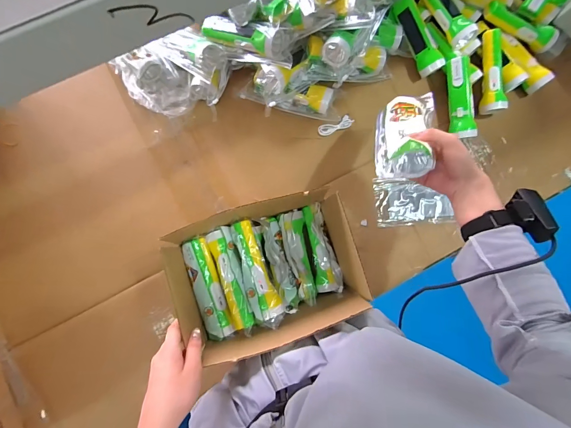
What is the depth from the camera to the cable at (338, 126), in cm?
67.3
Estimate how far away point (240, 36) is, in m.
0.583
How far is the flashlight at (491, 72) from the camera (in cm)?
66.4
